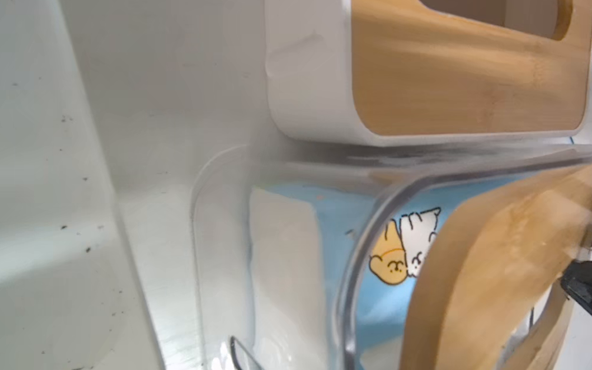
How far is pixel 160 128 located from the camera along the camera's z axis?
157 millimetres

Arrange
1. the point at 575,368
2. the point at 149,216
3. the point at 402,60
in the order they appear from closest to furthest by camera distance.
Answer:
the point at 402,60, the point at 149,216, the point at 575,368

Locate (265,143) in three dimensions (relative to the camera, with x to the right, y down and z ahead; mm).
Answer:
(-12, -16, 177)

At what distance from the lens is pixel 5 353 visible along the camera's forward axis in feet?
0.465

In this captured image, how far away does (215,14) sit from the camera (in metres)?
0.163

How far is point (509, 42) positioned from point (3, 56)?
0.182 m

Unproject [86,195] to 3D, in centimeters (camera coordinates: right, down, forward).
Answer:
(-6.8, 0.4, 14.8)

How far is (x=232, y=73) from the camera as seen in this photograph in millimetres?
168

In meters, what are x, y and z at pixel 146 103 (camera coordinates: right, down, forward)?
(-0.051, -0.027, 0.154)

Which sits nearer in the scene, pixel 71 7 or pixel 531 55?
pixel 71 7

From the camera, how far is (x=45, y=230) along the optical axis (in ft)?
0.471

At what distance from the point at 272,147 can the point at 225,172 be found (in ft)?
0.075

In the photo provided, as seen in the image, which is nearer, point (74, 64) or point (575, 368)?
point (74, 64)

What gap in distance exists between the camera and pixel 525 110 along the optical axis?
0.176 metres

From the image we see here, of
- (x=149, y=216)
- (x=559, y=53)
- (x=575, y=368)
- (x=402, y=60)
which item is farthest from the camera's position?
(x=575, y=368)

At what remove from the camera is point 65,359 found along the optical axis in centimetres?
14.9

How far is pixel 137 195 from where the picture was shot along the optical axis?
156 mm

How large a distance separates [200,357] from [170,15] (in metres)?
0.126

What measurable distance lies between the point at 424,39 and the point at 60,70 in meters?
0.120

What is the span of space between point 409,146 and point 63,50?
0.395ft

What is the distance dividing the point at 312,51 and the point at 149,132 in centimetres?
6.5

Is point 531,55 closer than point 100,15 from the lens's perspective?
No

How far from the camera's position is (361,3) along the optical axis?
0.127 metres
